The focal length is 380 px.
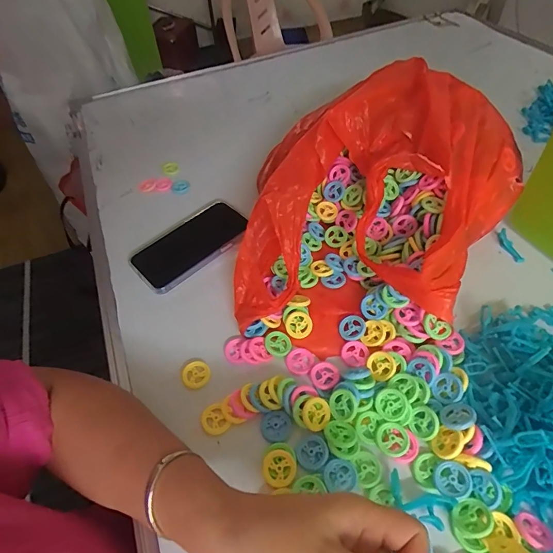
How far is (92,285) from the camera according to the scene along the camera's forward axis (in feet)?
3.737

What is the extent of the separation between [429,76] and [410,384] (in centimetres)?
39.2

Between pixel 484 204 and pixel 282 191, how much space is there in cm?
23.5

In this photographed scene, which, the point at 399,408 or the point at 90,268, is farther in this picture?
the point at 90,268

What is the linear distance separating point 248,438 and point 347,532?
156 millimetres

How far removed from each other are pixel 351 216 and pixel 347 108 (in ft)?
0.453

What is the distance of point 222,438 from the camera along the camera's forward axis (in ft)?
1.187

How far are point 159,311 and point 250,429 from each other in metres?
0.193

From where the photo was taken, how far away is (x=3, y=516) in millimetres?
245

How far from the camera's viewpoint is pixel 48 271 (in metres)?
1.219

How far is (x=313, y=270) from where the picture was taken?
1.547 feet

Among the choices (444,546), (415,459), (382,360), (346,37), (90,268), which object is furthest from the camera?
(90,268)

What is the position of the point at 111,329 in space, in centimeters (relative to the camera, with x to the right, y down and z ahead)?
(-45.0, 14.4, 103.9)

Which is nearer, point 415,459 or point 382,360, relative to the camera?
point 415,459

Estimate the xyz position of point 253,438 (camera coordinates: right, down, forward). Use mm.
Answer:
(-22, 154, 362)

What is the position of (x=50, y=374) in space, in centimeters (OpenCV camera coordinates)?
(-20.8, 9.0, 35.0)

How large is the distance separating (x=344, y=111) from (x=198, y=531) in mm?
467

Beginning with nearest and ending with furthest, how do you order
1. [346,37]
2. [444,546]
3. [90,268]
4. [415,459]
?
1. [444,546]
2. [415,459]
3. [346,37]
4. [90,268]

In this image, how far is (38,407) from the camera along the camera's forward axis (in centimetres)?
31.0

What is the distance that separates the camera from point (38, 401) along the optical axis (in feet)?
1.024

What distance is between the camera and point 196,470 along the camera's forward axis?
10.34 inches

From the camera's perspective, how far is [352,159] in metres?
0.526
